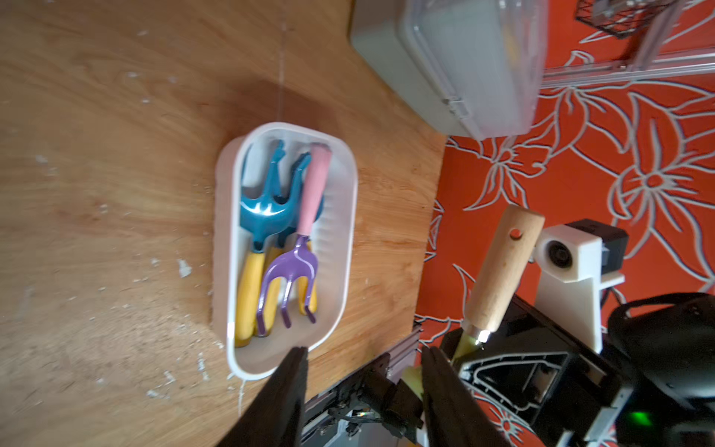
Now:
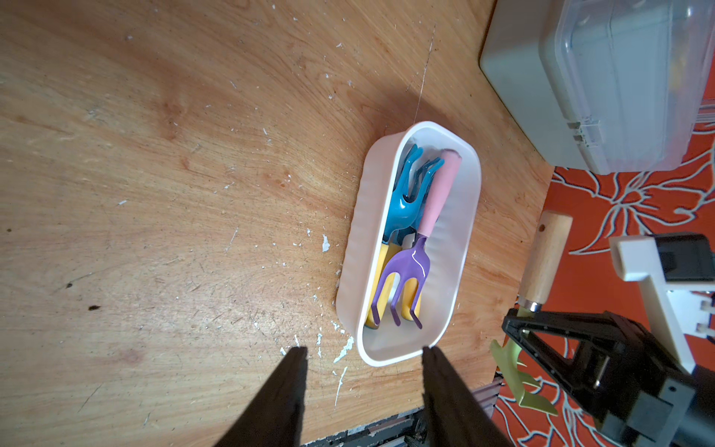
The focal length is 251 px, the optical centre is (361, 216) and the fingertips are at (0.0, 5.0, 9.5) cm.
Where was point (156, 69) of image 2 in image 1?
out of view
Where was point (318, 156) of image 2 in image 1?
[145, 174]
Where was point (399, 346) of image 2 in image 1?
[301, 341]
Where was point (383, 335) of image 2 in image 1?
[279, 338]
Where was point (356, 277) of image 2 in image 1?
[223, 299]
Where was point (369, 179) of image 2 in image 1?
[221, 190]
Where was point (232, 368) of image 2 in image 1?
[77, 437]
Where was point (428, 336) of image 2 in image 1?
[326, 324]
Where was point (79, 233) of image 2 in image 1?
out of view
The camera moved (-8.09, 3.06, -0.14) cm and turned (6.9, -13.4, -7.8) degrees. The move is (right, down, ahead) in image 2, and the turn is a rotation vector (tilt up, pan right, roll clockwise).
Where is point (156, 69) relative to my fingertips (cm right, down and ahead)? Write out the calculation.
Same point in image 1: out of view, so can't triangulate
Estimated depth ≈ 17.0 cm
Right of the camera ≈ -13.9 cm
Down from the camera ≈ -9.3 cm
Offset = (right, down, depth) − fingertips = (-13.9, -9.3, 17.0) − (0.0, 5.0, 9.5) = (-13.9, -14.3, 7.5) cm
Between the fingers? no
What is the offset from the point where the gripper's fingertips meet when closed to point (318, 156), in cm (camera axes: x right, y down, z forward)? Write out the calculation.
Same point in image 1: (145, 174)
Lens distortion: small
Without the rotation = (145, 174) rotated by (-6.9, 13.4, 7.8) degrees = (238, 188)
Shift in x = 238 − 318 = -80 px
Pixels from centre = 238 − 361 = -123 px
Depth = (focal length × move right − pixels from centre × move ahead) ÷ shift = (251 × (-8.09) − (-123) × (-0.14)) ÷ (-80) = (-2030.59 − 17.22) ÷ (-80) = -2047.81 ÷ (-80) = 25.6 cm
Right of the camera ≈ -4.4 cm
Down from the camera ≈ -5.7 cm
Offset = (right, down, depth) − fingertips = (-4.4, -5.7, 25.6) − (0.0, 5.0, 9.5) = (-4.4, -10.7, 16.1) cm
Between the fingers? no
